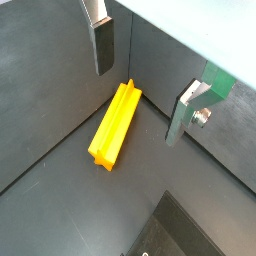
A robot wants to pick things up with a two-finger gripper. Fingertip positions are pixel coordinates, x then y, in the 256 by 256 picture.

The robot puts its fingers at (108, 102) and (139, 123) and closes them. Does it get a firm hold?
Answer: Yes

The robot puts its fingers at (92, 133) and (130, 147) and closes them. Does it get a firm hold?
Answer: Yes

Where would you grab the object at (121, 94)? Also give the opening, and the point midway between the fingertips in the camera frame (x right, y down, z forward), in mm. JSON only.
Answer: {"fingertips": [[102, 117], [134, 131]], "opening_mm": 74, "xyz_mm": [-15, -8, 331]}

